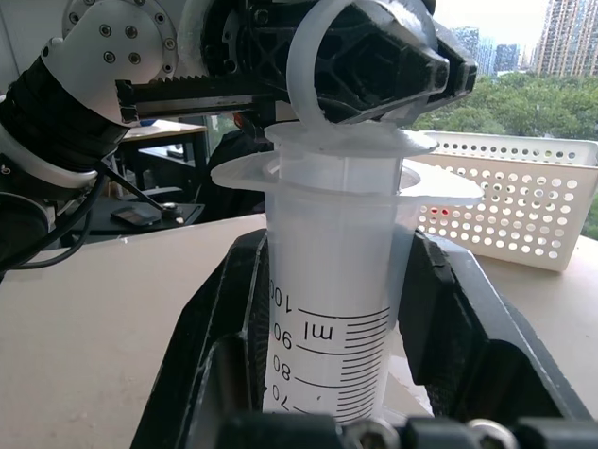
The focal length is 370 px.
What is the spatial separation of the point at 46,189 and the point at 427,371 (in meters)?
0.22

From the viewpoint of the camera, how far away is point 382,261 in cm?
7.8

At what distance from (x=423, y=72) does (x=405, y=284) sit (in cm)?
4.5

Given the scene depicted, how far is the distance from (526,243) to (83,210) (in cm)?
42.0

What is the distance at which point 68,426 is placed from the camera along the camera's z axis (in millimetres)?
244

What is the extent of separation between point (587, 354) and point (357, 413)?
0.26 m

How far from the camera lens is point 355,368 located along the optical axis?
3.43 inches

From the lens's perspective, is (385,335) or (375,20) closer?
(375,20)

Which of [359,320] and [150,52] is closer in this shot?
[359,320]

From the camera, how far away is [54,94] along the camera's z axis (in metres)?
0.18

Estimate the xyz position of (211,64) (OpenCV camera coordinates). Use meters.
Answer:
(-0.031, -0.057, 0.132)

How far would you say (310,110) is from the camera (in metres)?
0.07

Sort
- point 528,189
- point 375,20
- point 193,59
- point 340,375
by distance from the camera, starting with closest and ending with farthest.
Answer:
point 375,20
point 340,375
point 193,59
point 528,189

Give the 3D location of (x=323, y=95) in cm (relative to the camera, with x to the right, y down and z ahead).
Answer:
(0.5, -2.5, 7.4)

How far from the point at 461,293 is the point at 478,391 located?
0.02 m

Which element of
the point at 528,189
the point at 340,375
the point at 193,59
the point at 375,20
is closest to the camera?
the point at 375,20

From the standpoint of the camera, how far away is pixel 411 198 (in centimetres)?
7.4

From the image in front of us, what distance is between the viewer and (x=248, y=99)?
0.392 feet

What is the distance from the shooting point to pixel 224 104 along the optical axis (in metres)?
0.12

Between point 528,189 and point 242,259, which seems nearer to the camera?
point 242,259

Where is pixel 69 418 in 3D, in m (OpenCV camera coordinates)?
(-0.157, 0.133, 0.250)

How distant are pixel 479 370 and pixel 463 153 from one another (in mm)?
447

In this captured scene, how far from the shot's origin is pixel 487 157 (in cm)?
41.8
